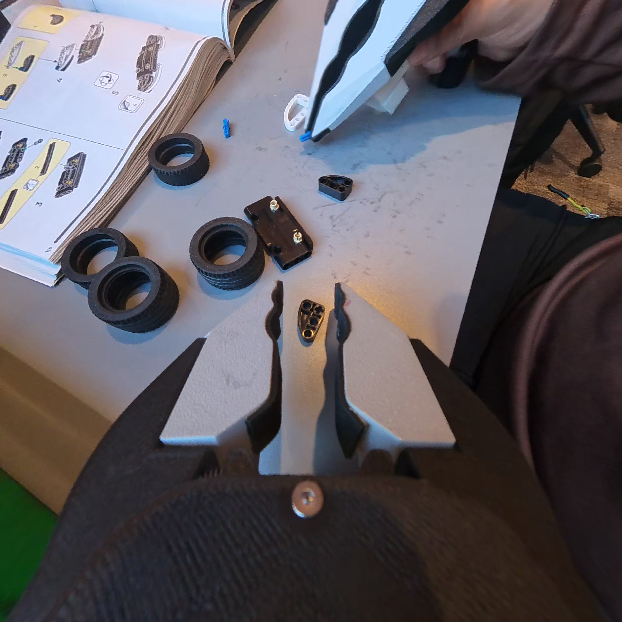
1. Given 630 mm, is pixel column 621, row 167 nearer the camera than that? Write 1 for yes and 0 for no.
0
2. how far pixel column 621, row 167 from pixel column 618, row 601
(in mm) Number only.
1604
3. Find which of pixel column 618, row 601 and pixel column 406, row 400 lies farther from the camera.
pixel column 618, row 601
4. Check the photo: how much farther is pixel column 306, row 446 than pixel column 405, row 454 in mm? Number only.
82
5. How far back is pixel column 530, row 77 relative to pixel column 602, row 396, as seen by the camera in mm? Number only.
86
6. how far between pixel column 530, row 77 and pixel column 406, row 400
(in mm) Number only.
315
